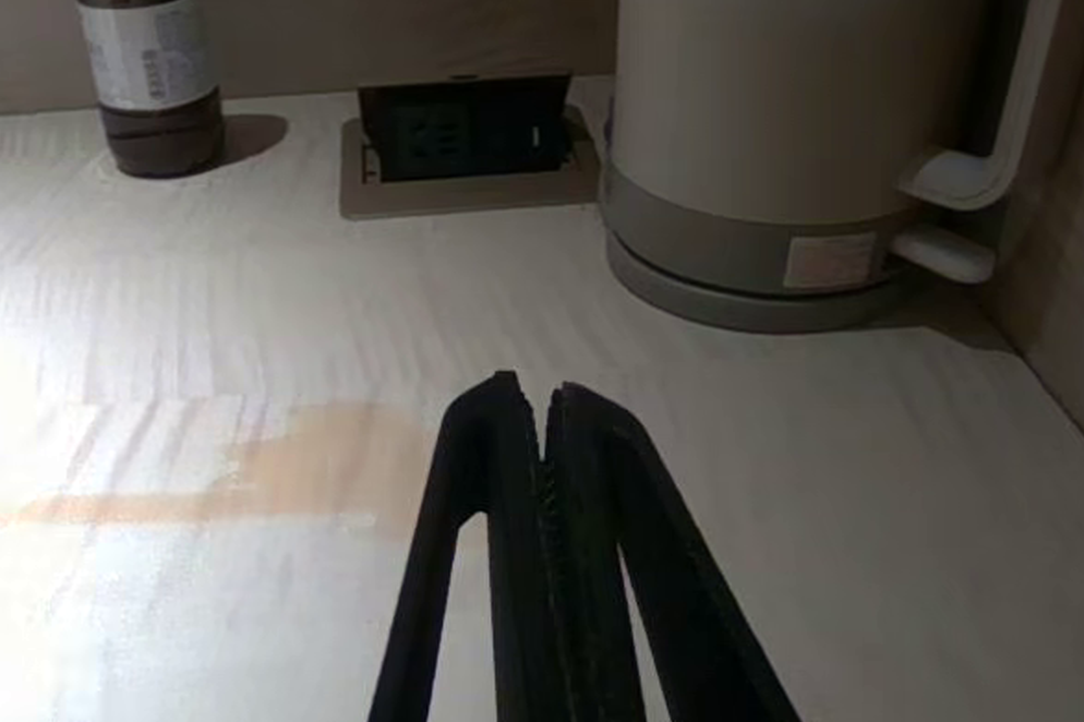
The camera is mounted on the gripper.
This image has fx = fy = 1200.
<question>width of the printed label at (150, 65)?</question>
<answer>5.8 centimetres</answer>
